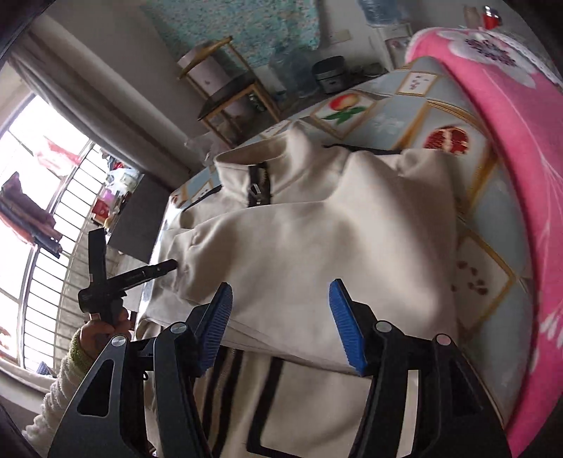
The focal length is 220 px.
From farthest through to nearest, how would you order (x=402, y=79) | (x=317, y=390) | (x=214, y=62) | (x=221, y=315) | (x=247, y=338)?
(x=214, y=62) → (x=402, y=79) → (x=247, y=338) → (x=317, y=390) → (x=221, y=315)

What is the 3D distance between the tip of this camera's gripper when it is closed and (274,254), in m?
0.117

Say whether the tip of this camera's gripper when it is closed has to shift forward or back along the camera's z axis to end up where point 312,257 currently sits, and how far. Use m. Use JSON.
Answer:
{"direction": "forward", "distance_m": 0.090}

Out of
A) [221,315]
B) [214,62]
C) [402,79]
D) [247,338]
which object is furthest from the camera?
[214,62]

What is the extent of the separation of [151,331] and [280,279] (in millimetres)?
291

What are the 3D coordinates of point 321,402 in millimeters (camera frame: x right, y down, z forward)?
(38, 150, 146)

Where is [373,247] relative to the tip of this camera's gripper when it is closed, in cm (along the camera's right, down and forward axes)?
(8.0, -2.4, 4.5)

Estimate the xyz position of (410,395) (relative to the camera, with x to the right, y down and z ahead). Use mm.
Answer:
(99, 122, 106)

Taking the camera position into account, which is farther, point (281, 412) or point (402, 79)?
point (402, 79)

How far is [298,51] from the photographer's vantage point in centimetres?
113.6

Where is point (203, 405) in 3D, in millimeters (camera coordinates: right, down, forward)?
(-95, 219, 198)

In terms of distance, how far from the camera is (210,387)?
0.208m

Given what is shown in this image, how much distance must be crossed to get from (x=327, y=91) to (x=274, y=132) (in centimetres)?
114.9

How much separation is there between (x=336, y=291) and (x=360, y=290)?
8.3 cm

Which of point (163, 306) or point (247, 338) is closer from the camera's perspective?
point (247, 338)

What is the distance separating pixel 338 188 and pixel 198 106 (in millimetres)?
1741

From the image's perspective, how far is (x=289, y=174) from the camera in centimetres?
29.2

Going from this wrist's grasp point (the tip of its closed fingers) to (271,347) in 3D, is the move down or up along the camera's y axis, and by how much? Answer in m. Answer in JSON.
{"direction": "down", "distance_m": 0.074}

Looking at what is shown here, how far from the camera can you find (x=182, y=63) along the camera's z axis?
1.157 meters

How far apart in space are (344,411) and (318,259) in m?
0.150

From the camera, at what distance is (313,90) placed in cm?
134.0

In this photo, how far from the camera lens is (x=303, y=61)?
3.885ft

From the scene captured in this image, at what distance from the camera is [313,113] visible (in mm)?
361

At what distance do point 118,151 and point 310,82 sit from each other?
146.7cm

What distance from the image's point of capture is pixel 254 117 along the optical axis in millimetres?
1620

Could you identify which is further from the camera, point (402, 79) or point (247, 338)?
point (402, 79)

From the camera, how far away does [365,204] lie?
0.591ft
